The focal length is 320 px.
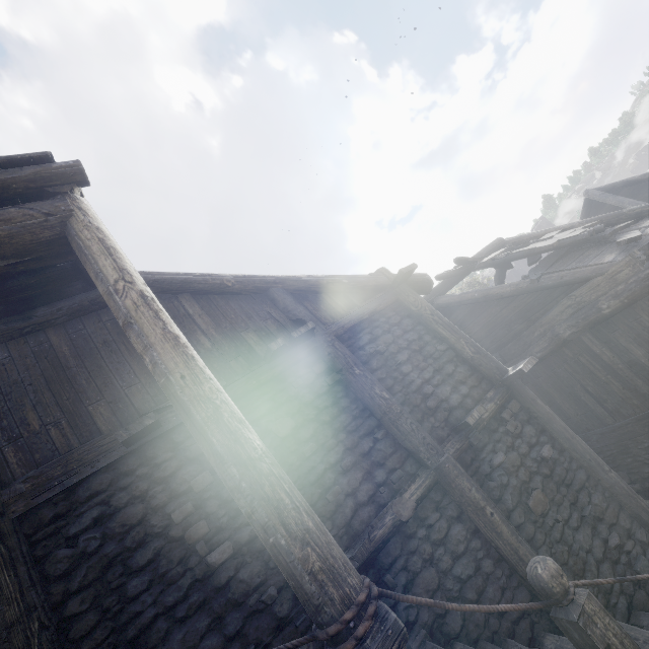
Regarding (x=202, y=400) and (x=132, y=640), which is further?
(x=132, y=640)

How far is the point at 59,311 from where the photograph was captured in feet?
16.8

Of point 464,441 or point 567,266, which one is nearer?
point 464,441

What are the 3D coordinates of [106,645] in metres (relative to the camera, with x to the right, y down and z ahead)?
(-2.25, 3.31, 3.35)

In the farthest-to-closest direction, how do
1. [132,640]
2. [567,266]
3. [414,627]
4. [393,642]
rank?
[567,266]
[414,627]
[132,640]
[393,642]

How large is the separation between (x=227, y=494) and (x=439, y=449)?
3279 mm

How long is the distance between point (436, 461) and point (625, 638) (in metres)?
2.63

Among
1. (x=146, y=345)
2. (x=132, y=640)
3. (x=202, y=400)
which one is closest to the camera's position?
(x=202, y=400)

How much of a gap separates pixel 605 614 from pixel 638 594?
3829mm

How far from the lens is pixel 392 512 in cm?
460

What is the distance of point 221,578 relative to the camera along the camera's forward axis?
12.7 feet

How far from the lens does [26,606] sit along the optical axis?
3312mm

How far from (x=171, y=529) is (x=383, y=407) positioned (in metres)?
3.40

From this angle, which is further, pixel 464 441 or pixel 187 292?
pixel 187 292

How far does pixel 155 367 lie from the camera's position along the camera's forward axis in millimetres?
2934

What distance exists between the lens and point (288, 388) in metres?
5.45

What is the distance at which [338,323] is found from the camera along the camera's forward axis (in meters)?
6.31

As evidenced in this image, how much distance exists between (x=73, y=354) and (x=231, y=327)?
2367 millimetres

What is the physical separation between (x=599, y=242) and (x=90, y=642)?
40.7 ft

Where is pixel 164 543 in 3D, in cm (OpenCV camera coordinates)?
(-193, 264, 393)

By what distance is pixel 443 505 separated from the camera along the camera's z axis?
15.9 ft

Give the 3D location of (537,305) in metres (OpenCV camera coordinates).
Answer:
(5.59, -0.49, 8.49)

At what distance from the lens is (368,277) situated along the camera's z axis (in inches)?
282
